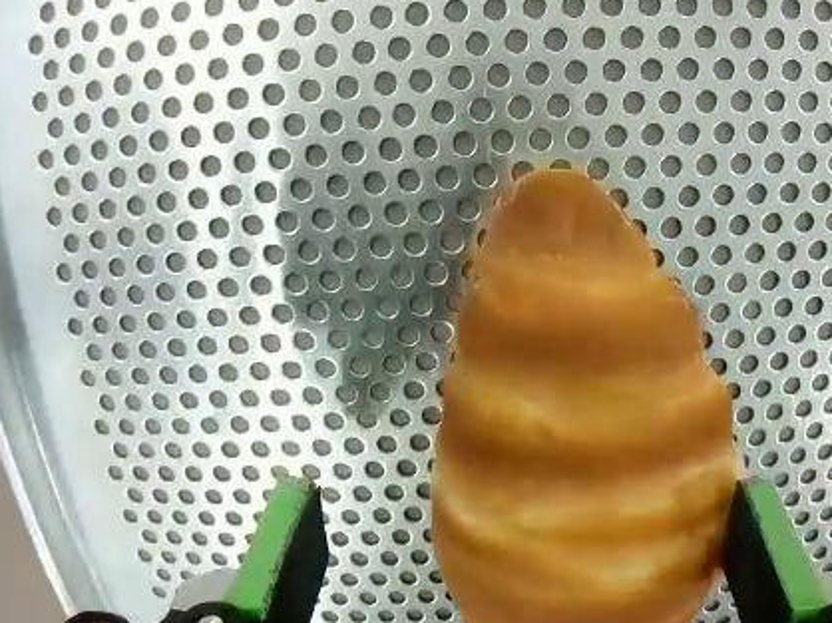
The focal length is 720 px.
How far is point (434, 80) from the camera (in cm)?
14.5
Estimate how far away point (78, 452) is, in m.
0.165
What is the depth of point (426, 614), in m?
0.186
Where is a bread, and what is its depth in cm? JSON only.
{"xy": [584, 444], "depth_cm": 12.7}
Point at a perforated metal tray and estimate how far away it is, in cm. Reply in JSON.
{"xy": [241, 78], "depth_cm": 14.1}
